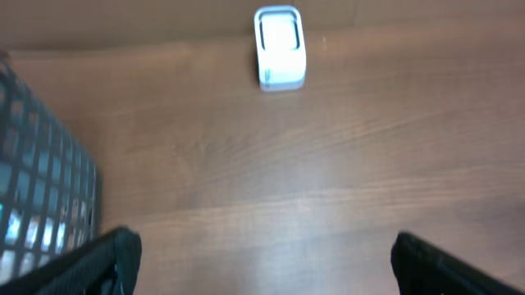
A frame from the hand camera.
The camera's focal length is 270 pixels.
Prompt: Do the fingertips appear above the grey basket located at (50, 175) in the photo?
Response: No.

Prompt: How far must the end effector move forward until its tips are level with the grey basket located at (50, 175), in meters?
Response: About 0.174 meters.

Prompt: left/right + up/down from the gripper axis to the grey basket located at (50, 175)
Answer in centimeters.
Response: 23.3 centimeters left / 8.2 centimeters down.

